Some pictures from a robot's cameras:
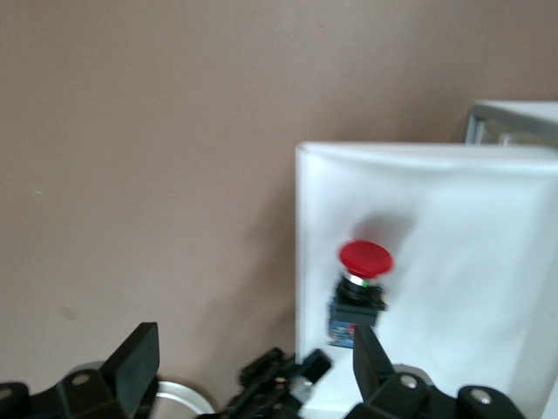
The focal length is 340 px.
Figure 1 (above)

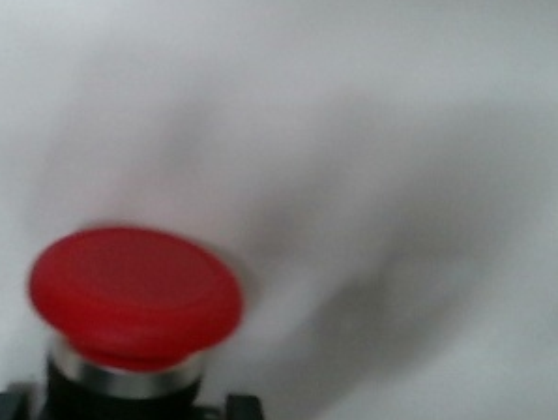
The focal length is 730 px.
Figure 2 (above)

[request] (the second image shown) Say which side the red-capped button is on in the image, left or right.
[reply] left
